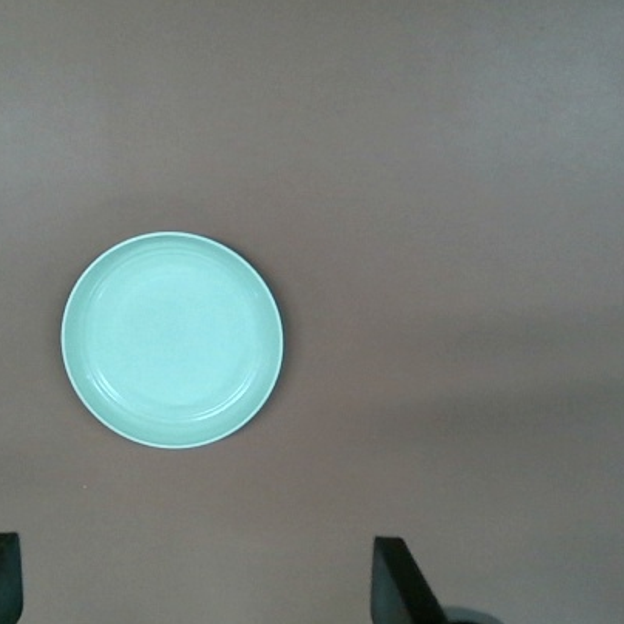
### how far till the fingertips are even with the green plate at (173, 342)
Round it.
39 cm

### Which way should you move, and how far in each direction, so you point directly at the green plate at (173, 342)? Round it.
5 cm left, 1 cm up

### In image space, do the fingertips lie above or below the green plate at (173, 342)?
below

